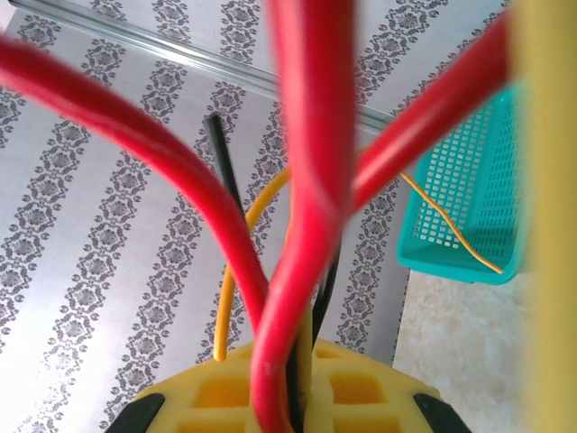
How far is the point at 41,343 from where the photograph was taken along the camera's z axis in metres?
0.642

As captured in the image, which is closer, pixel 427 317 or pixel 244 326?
pixel 427 317

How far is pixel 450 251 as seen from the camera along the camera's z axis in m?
0.574

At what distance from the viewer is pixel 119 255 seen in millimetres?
693

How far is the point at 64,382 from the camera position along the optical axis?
640 mm

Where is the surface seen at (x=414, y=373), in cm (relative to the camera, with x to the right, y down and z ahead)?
(22.1, 27.1, 62.1)

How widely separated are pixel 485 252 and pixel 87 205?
2.351 feet

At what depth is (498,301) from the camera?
1.593 ft

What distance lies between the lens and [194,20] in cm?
68.3

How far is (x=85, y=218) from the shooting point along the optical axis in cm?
69.0

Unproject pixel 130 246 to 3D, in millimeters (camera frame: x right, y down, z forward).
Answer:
(-314, 52, 700)

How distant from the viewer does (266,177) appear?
780mm

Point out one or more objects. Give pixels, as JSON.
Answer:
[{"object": "cables", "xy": [302, 180]}]

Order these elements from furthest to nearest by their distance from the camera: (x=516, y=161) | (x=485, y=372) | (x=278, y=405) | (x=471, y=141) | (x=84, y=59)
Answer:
(x=84, y=59) → (x=471, y=141) → (x=516, y=161) → (x=485, y=372) → (x=278, y=405)

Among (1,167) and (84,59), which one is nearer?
(1,167)

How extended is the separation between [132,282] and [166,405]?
0.697 meters

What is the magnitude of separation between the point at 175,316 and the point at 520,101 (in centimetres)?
70.9

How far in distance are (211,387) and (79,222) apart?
2.404 ft
